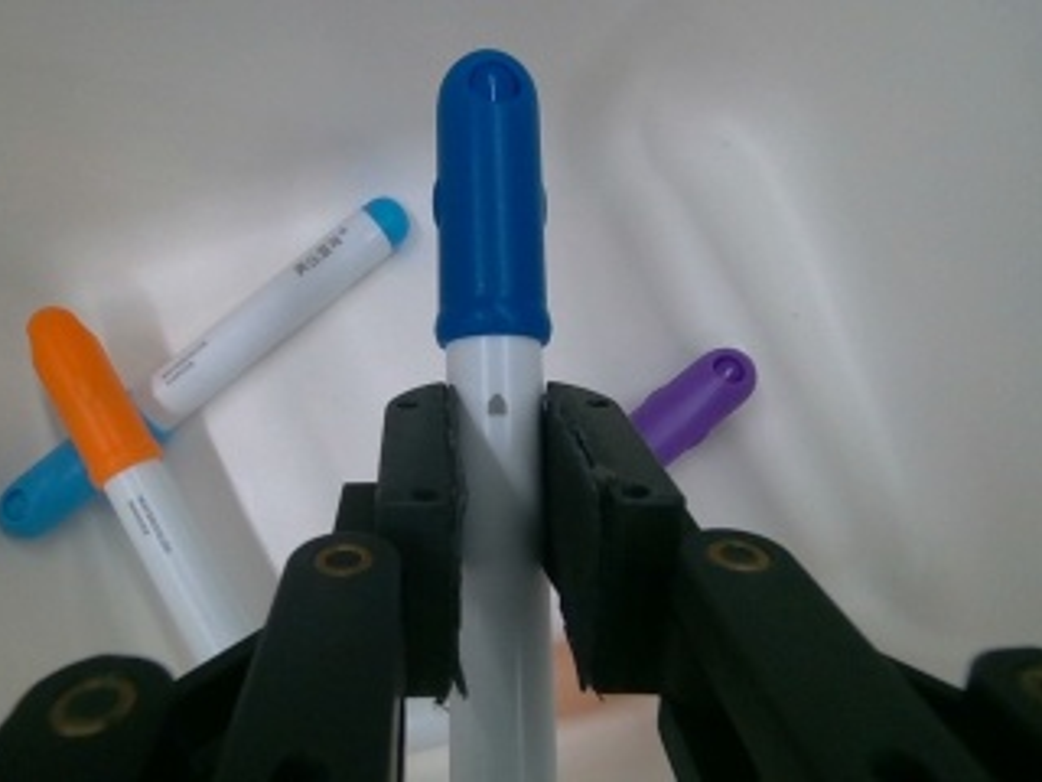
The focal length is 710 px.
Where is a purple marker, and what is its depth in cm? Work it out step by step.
Position in the image: (691, 402)
Edge pixels: (680, 376), (714, 423)
Apparent size = √((714 - 680)² + (423 - 376)²) = 58 px
Physical size ≈ 1.5 cm
Distance = focal length × physical size / apparent size = 710 × 1.5 / 58 = 18.4 cm
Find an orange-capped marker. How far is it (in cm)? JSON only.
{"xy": [118, 448], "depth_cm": 16.9}
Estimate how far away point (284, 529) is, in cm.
19.3
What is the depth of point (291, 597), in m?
0.066
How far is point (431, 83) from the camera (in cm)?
17.2
